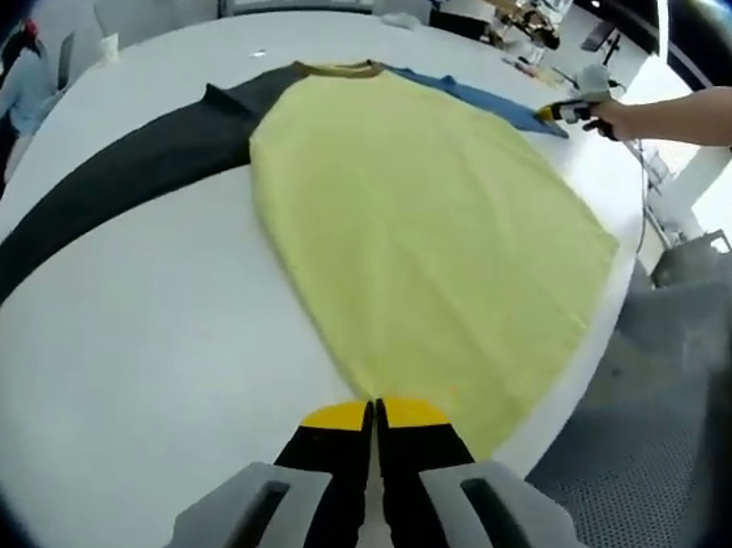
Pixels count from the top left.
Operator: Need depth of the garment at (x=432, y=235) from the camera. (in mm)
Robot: 180 mm
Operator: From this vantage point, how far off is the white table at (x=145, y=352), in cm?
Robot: 10.4 cm
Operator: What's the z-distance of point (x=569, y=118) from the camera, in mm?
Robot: 359 mm
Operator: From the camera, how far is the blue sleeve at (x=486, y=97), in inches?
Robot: 14.8 in
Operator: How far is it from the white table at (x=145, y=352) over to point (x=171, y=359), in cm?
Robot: 1.7 cm
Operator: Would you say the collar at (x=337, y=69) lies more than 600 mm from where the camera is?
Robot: nope
